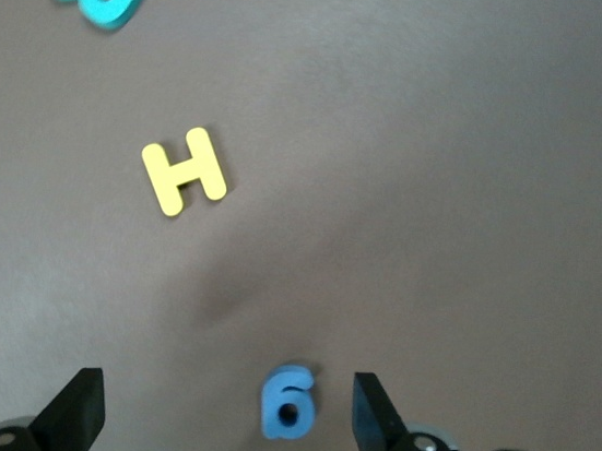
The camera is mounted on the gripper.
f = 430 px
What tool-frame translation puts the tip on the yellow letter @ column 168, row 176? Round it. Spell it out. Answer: Three centimetres to the left, eight centimetres up and three centimetres forward
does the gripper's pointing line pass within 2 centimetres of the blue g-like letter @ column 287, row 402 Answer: No
